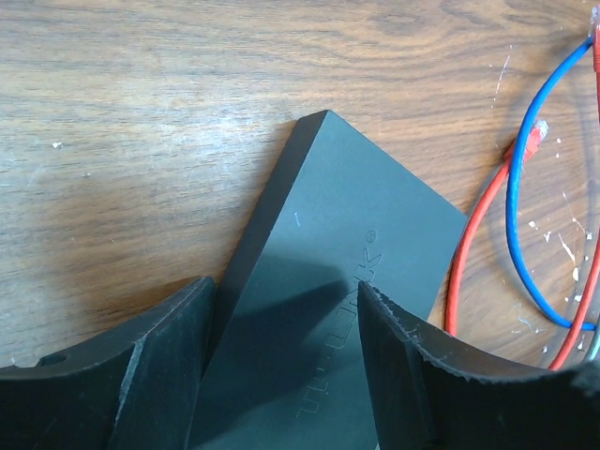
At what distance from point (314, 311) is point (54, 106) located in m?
0.118

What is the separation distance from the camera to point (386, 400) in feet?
0.319

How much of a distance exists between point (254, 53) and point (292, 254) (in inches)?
3.37

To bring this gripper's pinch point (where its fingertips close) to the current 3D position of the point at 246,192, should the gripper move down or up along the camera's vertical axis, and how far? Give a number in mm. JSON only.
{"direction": "up", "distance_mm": 40}

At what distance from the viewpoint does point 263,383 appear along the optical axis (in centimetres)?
14.0

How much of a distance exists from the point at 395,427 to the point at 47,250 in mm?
123

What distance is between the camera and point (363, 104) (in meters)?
0.182

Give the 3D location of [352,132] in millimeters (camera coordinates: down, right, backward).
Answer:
(-38, 18, -147)

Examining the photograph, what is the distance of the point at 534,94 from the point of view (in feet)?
0.827

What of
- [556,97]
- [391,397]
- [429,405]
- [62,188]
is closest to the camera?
[429,405]

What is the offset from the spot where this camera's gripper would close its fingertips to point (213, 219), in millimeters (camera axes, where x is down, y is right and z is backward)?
(-28, -30, -3)

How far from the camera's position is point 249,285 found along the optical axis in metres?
0.133

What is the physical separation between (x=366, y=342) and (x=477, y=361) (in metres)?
0.058

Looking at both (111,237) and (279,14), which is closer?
(111,237)

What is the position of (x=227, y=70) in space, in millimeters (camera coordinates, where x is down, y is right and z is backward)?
(-64, -32, -148)

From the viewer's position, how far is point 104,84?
12.7 cm

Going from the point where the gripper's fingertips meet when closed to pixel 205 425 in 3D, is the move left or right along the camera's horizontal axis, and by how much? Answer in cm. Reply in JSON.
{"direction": "left", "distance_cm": 2.8}

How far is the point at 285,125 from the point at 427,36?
4.05 inches

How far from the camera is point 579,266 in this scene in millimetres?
307

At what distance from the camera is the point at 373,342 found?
113 millimetres

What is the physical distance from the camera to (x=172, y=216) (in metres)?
0.143

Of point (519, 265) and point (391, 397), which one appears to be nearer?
point (391, 397)

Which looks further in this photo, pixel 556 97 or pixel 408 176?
pixel 556 97

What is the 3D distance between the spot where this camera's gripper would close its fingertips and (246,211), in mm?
37

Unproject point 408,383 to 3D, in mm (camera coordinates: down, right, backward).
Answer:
(33, 22, -77)

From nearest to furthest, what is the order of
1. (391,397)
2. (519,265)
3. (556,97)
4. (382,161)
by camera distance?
(391,397), (382,161), (519,265), (556,97)

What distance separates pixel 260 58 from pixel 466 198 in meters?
0.150
